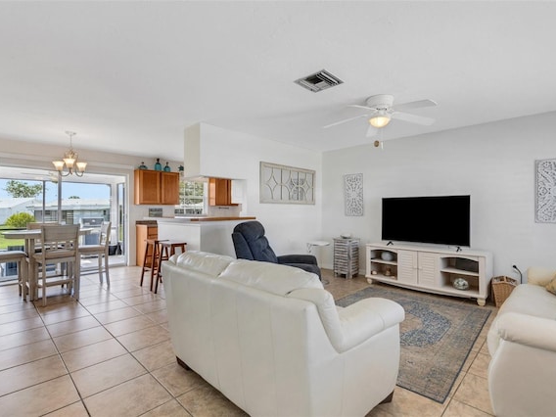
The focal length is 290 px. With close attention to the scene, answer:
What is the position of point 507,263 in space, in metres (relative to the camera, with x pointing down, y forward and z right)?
(0.73, 3.86, 3.05)

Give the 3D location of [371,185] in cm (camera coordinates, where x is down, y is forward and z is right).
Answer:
(-41, 517, 166)

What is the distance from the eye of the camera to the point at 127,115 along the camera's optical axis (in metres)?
3.52

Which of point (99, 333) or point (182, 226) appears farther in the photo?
point (182, 226)

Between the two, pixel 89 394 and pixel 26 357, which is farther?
pixel 26 357

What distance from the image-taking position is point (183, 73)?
2.49 metres

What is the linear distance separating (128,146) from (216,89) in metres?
3.22

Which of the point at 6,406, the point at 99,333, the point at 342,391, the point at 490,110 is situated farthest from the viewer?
the point at 490,110

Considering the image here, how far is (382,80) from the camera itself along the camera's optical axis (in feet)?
8.64

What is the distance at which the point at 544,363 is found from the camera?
154cm

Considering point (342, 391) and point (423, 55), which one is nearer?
point (342, 391)

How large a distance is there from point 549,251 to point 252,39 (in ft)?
13.7

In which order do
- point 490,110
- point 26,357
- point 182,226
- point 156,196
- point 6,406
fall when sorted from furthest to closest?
point 156,196 → point 182,226 → point 490,110 → point 26,357 → point 6,406

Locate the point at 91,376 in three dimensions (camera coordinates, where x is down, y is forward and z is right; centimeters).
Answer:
(122, 211, -136)

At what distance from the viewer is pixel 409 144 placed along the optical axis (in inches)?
186

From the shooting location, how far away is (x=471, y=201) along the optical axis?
163 inches

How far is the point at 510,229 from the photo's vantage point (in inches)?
151

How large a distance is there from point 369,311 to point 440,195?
11.5ft

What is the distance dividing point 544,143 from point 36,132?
6929 mm

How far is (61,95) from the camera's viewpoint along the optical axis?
2.91 m

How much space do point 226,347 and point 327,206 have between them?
447 cm

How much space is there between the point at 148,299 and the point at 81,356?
5.00 feet

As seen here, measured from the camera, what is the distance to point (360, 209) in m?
5.29
